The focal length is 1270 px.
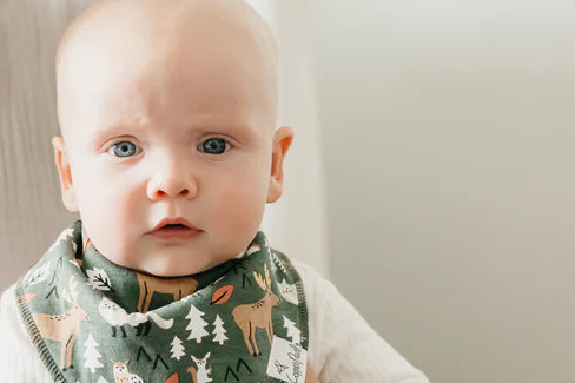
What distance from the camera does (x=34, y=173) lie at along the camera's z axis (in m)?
1.15

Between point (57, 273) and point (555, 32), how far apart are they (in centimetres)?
83

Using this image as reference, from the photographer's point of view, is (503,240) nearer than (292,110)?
No

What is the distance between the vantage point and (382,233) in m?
1.76

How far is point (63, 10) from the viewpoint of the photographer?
1.20 m

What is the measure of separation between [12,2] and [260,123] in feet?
1.33

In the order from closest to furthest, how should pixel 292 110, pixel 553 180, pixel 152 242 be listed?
pixel 152 242 → pixel 292 110 → pixel 553 180

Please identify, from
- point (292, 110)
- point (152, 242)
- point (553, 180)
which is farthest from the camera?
point (553, 180)

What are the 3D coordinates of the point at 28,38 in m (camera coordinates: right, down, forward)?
(-0.24, -0.15, 1.18)

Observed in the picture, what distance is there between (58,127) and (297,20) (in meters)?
0.33

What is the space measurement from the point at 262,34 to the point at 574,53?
0.71 m

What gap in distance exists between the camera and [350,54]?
1742mm

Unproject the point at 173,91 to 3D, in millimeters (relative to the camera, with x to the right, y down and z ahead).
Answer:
(-77, -68, 856)

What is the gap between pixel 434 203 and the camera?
5.56 feet

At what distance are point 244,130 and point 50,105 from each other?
1.15ft

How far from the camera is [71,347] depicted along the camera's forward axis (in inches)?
35.2

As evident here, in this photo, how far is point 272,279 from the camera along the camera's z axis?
3.09 ft

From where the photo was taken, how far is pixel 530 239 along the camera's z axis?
1.61 meters

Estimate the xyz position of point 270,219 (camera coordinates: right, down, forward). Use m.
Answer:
(-0.02, 0.03, 1.29)

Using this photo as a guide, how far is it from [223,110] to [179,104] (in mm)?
31

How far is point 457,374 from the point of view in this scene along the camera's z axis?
5.61 ft

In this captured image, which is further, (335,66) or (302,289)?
(335,66)

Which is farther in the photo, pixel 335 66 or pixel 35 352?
pixel 335 66
